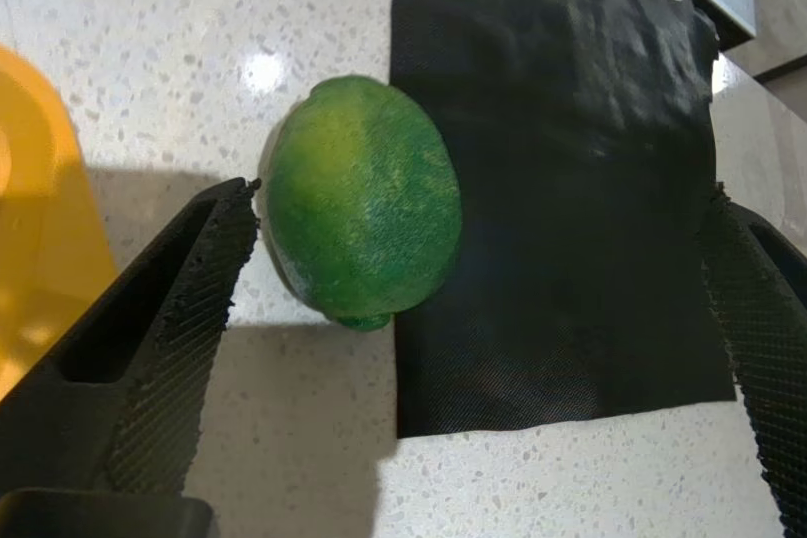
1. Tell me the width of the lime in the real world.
Maybe 8.0 centimetres.
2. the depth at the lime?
Around 20.3 centimetres.
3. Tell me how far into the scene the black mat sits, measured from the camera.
The depth is 34.0 centimetres.
